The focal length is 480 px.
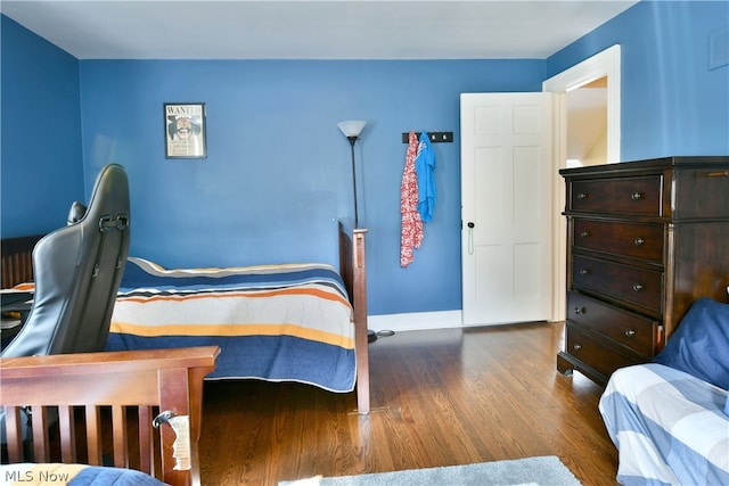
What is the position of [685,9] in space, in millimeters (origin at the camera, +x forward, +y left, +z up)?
(2643, -1779, 1296)

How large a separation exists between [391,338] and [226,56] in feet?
8.77

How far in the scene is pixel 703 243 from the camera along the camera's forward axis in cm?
205

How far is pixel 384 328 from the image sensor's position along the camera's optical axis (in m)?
4.22

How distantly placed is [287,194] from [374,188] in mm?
749

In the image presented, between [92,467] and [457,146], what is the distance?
12.0 feet

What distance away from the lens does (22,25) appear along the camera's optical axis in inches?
124

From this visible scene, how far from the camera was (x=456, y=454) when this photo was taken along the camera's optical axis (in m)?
2.11

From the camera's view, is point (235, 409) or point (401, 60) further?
point (401, 60)

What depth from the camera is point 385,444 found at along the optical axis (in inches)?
87.4

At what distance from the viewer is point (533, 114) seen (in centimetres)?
407

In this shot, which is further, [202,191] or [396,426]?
[202,191]

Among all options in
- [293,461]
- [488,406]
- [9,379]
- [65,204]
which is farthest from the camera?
[65,204]

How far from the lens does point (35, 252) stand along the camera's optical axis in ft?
3.86

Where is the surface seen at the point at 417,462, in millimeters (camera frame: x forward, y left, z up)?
(2051, -228, -947)

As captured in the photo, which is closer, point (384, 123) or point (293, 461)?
point (293, 461)

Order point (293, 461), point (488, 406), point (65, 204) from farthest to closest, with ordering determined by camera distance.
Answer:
point (65, 204), point (488, 406), point (293, 461)

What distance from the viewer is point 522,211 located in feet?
13.6

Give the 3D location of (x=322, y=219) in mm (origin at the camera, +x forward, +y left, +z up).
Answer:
(4129, 360, 207)

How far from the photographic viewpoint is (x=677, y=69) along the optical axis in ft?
8.93

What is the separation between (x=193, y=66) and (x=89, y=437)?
3446 millimetres

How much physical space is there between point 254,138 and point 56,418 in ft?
9.58

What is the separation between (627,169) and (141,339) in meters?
2.53
